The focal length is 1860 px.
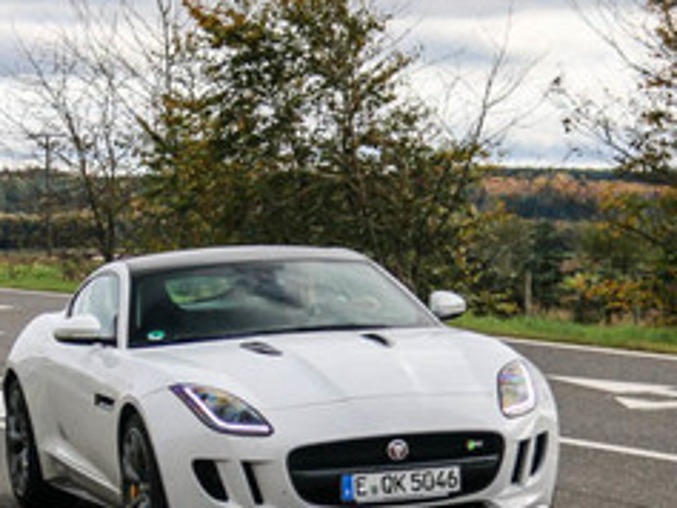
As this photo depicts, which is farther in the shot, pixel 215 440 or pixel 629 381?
pixel 629 381

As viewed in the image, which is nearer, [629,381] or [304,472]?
[304,472]

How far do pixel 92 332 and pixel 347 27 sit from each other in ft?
57.8

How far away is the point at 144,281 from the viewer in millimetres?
9021

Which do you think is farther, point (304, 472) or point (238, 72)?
point (238, 72)

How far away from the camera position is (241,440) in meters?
7.54

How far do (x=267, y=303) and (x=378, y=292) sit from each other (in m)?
0.64

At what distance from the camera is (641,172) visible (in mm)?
25069

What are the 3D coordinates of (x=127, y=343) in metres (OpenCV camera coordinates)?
(-0.99, 0.42, 8.67)

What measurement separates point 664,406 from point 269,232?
13209mm

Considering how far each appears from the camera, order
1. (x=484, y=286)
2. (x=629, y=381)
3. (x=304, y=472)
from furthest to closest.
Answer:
(x=484, y=286) > (x=629, y=381) > (x=304, y=472)

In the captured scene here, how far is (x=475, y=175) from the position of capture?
2494 cm

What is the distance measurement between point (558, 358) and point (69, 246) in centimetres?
1614

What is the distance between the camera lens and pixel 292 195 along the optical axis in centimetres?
2619

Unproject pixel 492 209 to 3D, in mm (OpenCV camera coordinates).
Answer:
(2075, -592, 25359)

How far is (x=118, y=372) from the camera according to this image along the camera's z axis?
845 centimetres

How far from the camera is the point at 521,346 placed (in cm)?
1924

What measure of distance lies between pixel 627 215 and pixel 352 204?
3.85m

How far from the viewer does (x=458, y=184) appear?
82.2 feet

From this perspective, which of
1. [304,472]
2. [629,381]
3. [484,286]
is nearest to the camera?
[304,472]

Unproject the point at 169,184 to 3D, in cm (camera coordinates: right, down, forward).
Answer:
(-260, -108, 2874)

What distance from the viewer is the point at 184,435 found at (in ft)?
25.2

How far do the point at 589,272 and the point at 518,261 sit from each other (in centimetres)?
967
